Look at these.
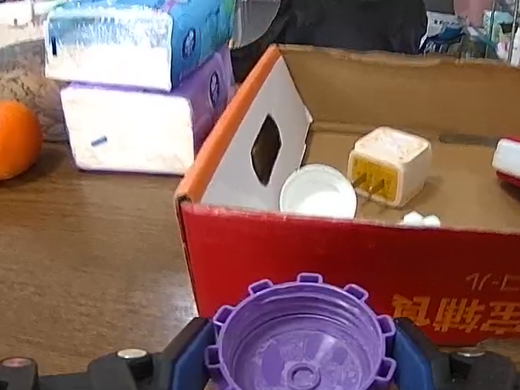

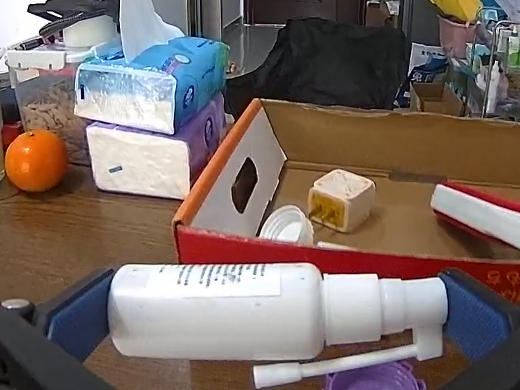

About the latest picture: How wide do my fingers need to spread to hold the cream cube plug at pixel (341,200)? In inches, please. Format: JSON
{"answer_in": 2.2}
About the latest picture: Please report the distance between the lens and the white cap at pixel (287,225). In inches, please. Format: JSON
{"answer_in": 14.1}
